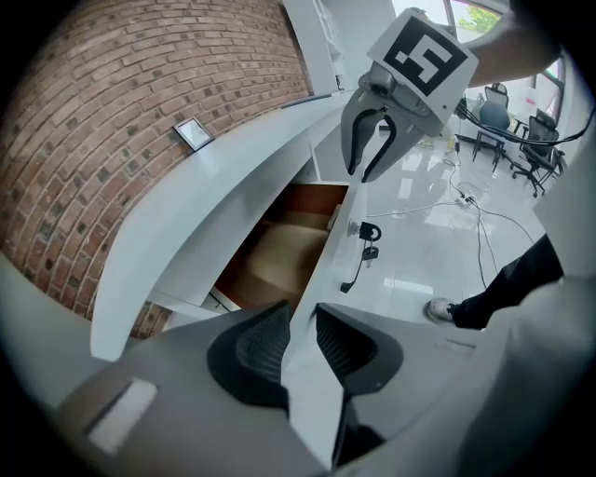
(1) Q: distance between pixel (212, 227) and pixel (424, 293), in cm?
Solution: 87
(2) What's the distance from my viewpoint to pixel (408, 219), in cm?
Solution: 79
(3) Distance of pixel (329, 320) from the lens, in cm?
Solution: 8
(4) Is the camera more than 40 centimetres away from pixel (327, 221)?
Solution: No
